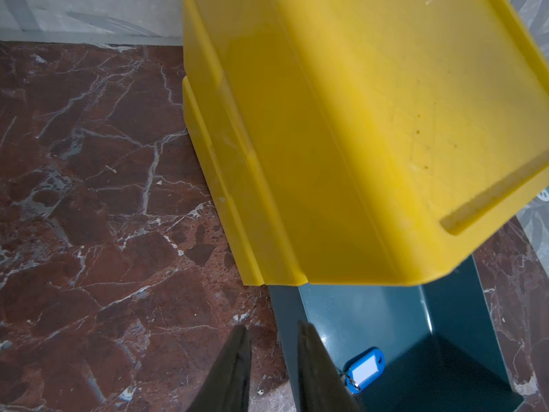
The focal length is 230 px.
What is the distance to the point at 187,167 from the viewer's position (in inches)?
10.96

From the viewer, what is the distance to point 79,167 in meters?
0.239

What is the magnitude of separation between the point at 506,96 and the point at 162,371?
31.6 cm

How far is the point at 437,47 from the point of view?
108mm

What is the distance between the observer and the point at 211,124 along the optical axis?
19.1 cm

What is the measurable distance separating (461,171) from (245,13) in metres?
0.108

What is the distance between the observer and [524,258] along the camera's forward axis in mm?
474

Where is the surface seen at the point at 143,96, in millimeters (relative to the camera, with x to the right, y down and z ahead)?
(-162, -127, 283)

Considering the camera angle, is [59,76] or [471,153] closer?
[471,153]

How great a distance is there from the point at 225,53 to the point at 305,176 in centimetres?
8.9

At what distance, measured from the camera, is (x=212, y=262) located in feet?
0.847

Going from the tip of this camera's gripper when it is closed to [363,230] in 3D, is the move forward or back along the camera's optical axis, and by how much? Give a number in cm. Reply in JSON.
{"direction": "back", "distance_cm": 1.9}

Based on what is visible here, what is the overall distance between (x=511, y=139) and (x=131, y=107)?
0.338 metres

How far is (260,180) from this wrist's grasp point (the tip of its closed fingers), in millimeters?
78

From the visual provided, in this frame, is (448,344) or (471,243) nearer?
(471,243)

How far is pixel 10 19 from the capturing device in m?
0.260

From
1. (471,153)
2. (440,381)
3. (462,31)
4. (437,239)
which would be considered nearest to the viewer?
(437,239)

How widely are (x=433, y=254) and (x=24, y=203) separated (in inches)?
12.47

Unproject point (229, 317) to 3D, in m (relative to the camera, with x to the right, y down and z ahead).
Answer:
(-0.048, 0.112, 0.249)

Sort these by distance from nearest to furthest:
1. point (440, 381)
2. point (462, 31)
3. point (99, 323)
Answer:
point (462, 31) < point (99, 323) < point (440, 381)

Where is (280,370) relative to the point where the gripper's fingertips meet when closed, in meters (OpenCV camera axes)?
(0.006, 0.118, 0.157)

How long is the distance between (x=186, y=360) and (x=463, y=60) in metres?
0.297

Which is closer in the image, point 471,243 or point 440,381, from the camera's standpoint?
point 471,243

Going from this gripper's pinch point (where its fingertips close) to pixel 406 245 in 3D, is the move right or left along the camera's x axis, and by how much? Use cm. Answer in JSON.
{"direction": "right", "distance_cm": 3.8}

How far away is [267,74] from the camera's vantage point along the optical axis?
101mm

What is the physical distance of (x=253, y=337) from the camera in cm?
25.2

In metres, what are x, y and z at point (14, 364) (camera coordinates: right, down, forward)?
(-0.209, 0.119, 0.184)
